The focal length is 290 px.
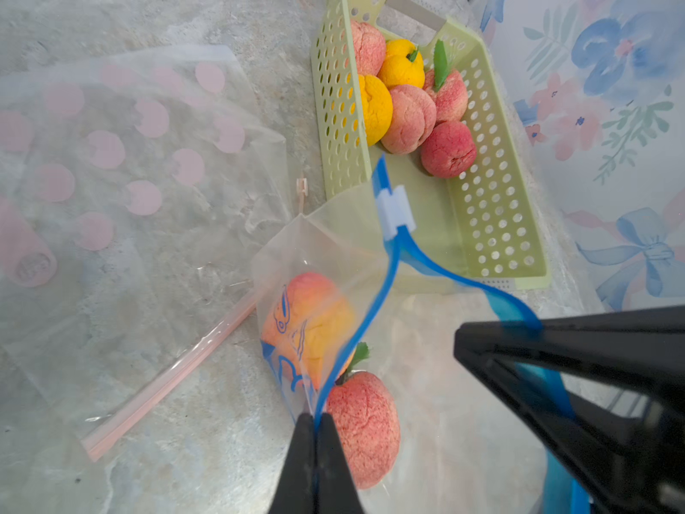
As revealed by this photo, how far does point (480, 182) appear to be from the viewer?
0.361 m

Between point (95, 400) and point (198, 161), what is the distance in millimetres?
172

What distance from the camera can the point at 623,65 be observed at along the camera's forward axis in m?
0.498

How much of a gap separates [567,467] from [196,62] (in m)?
0.347

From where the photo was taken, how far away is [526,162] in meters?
0.527

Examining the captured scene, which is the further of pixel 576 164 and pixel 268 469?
pixel 576 164

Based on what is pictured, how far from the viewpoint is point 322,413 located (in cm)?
9.1

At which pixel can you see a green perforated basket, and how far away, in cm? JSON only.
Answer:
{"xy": [338, 112], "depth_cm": 26.3}

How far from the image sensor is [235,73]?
0.270 metres

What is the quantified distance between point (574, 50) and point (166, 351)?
0.735m

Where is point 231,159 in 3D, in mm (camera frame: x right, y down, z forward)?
(-97, -80, 245)

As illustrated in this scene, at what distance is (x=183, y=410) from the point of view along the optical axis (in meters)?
0.183

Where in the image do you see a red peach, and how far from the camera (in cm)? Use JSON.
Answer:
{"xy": [363, 427], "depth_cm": 16.7}

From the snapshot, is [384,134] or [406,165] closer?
[384,134]

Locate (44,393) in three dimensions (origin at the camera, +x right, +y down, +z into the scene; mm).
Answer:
(-172, 74, 150)

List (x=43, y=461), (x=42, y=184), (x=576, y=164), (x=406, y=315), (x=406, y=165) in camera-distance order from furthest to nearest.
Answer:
(x=576, y=164) > (x=406, y=165) > (x=406, y=315) > (x=42, y=184) > (x=43, y=461)

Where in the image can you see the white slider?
(395, 213)

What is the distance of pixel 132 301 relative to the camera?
7.19 inches

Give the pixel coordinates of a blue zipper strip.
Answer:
(360, 329)

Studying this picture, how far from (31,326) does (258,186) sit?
0.176m

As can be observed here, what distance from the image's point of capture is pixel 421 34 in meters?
0.363
